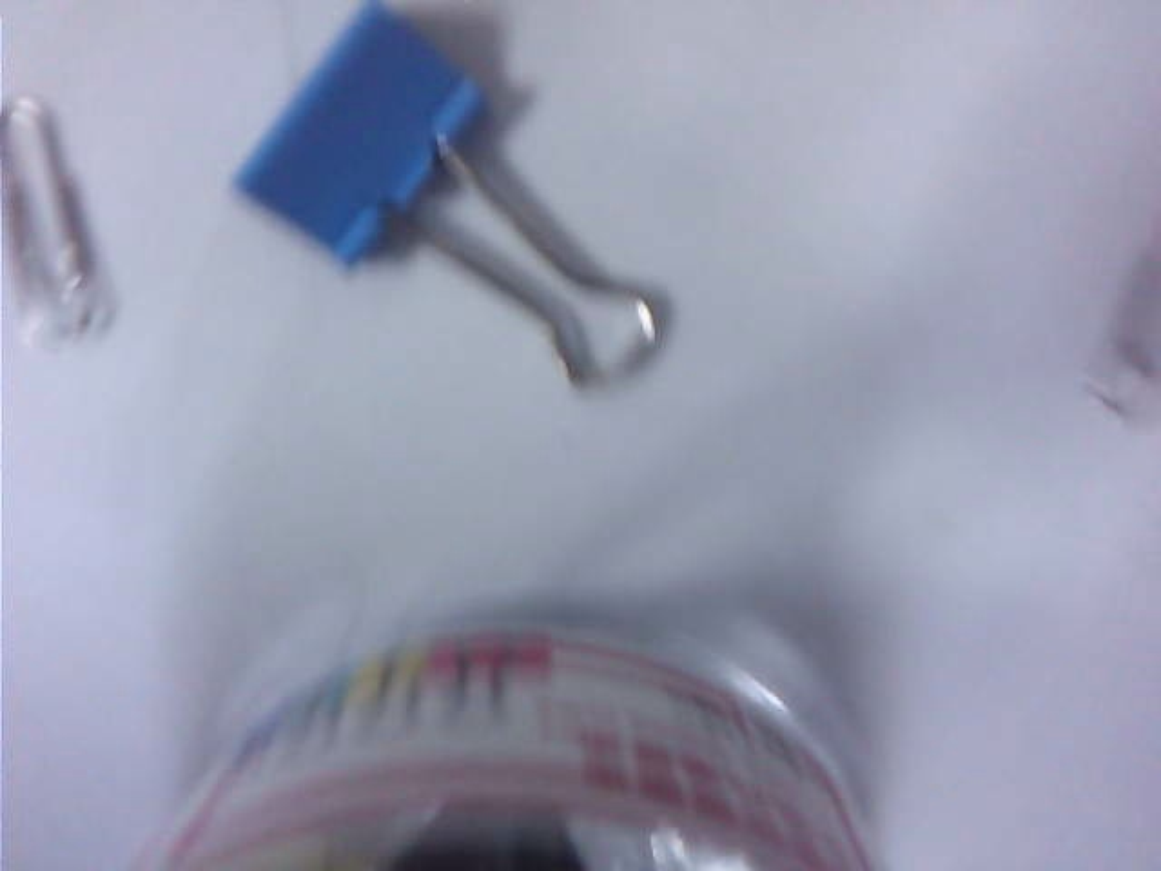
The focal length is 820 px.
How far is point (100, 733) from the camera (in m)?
0.114
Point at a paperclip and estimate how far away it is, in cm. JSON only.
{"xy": [51, 229], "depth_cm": 9.9}
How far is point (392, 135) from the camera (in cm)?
9.0
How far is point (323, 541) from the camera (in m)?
0.108
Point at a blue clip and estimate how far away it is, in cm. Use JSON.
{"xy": [365, 131], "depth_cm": 9.0}
